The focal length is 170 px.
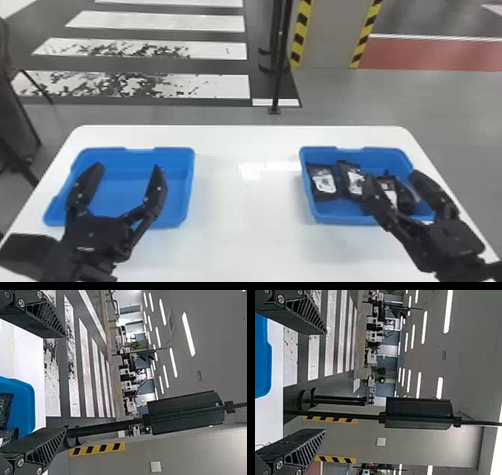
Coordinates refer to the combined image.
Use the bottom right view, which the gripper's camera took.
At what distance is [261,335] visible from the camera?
0.389 metres

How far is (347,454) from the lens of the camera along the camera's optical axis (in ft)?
8.291

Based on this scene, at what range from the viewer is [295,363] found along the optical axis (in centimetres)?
218.6

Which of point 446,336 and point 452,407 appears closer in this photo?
point 452,407

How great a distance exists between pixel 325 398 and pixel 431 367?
3.793 meters

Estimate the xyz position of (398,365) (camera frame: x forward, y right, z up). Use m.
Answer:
(10.910, 1.298, 1.140)

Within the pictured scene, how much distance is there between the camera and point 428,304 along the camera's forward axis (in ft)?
20.819

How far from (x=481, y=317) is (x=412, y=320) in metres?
6.313

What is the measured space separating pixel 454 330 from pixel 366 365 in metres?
6.305

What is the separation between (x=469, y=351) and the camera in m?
3.115

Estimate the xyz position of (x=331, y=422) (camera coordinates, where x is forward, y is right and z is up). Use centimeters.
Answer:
(247.6, -69.0, -58.1)

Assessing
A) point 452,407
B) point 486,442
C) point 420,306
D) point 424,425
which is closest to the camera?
point 424,425

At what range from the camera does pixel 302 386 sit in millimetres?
2432

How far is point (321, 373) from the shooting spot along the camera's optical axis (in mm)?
3159

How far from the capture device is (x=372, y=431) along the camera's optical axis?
2485 millimetres

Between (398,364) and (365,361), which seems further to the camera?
(398,364)

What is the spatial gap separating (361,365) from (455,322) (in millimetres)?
4551
